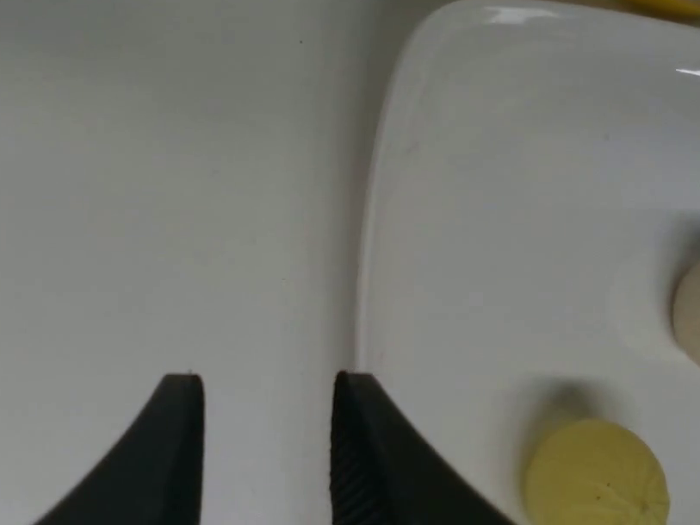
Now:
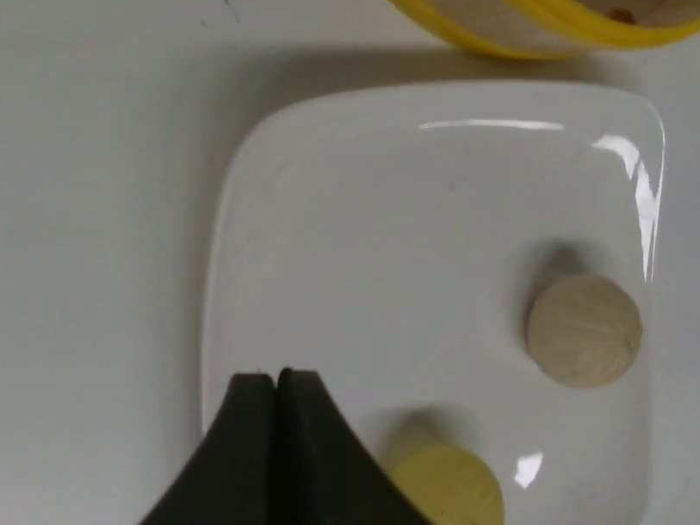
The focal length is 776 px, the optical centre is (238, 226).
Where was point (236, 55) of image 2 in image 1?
out of view
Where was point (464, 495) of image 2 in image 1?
[628, 468]
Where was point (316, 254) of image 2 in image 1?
[467, 183]
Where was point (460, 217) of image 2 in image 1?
[612, 170]
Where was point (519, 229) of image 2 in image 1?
[670, 194]
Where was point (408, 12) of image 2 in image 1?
out of view
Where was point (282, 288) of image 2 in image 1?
[431, 215]
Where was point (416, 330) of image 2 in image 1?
[564, 288]
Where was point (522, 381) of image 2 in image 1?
[669, 366]
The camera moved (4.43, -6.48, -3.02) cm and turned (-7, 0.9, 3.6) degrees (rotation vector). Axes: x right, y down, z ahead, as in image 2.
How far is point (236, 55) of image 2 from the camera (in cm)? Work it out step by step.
Same point in image 1: out of view, so can't triangulate
Depth ~ 28.7 cm
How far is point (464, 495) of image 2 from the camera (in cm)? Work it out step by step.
Same point in image 1: (628, 468)
Lens distortion: small
Without the rotation = (628, 468) rotated by (7, -0.9, -3.6) degrees = (613, 343)
Parallax in y = 343 - 495 = -152 px
Pixels from centre = 343 - 226 = 117 px
Depth = (focal length * move down - pixels from centre * move ahead) / parallax = (776 * (-6.48) - 117 * (-3.02)) / (-152) = (-5028.48 - (-353.34)) / (-152) = -4675.14 / (-152) = 30.8 cm
